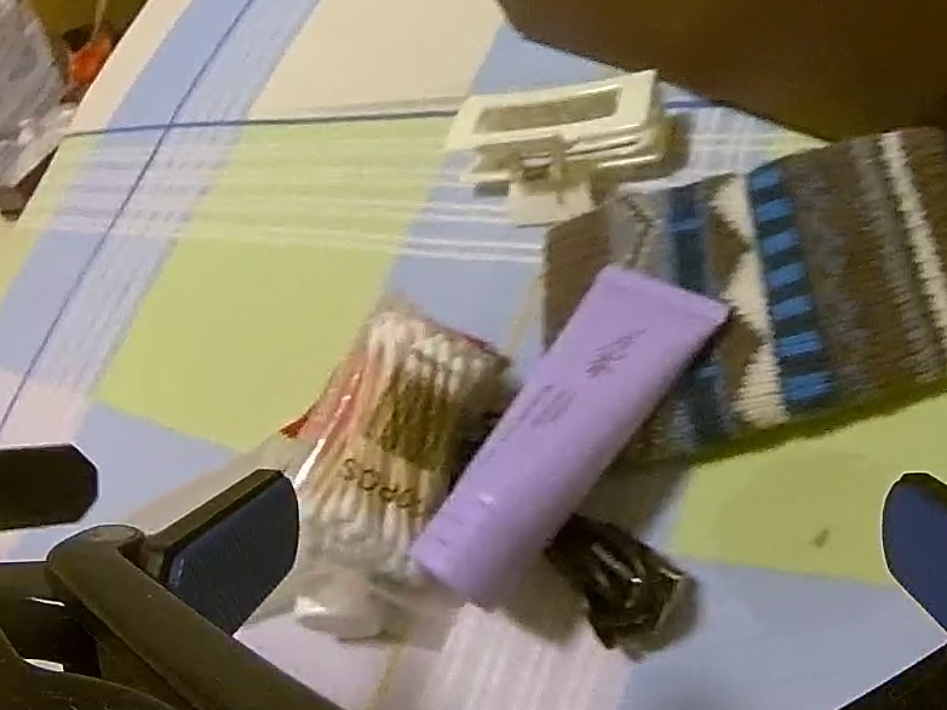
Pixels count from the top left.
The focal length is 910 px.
Hooking the purple tube and towing it rightward across the picture would take it which way, away from the centre or toward the centre?
Answer:
away from the centre
If the purple tube were shoved to the left across the picture, would it head toward the edge or the middle?
Answer:
the middle
